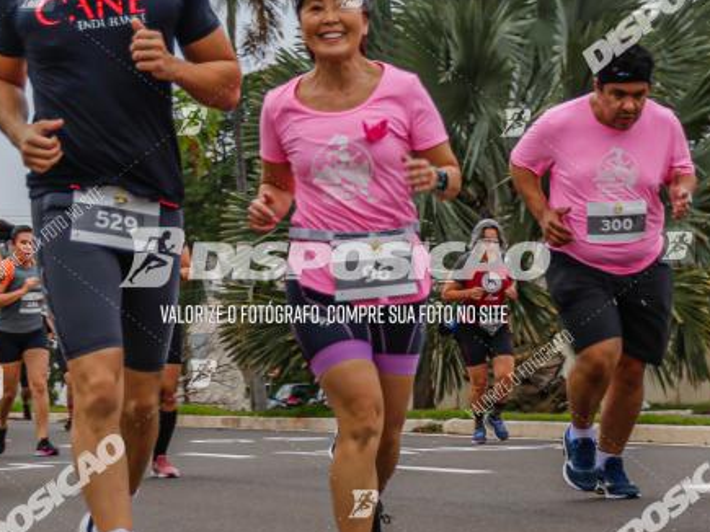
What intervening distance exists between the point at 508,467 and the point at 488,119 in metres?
8.52

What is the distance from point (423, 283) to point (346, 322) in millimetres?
331

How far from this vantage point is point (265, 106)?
18.4 ft

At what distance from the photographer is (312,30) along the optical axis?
5.28m

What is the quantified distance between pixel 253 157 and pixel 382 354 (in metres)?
17.5

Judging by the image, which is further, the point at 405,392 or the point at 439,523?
the point at 439,523

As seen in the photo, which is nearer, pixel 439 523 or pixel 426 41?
pixel 439 523

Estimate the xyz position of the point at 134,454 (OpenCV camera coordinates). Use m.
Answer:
(-0.74, 0.63, 5.23)

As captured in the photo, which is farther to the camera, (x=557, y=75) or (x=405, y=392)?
(x=557, y=75)

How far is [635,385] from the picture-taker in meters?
7.81

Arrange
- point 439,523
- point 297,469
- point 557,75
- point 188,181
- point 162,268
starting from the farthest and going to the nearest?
1. point 188,181
2. point 557,75
3. point 297,469
4. point 439,523
5. point 162,268

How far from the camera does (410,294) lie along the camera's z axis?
5277mm

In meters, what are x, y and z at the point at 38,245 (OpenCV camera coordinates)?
(-1.01, -0.06, 4.99)

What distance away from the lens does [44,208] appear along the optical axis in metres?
4.96

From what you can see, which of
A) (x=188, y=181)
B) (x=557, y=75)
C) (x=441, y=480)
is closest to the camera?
(x=441, y=480)

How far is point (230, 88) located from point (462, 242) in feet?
44.3

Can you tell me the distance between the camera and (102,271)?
4.91 metres

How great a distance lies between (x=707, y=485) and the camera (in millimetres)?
8749

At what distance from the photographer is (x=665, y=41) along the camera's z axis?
19139 millimetres

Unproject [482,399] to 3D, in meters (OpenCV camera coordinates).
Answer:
(1.21, 1.26, 14.83)

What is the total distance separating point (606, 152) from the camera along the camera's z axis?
7697mm

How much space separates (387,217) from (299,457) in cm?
846

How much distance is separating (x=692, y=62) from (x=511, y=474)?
32.8 feet
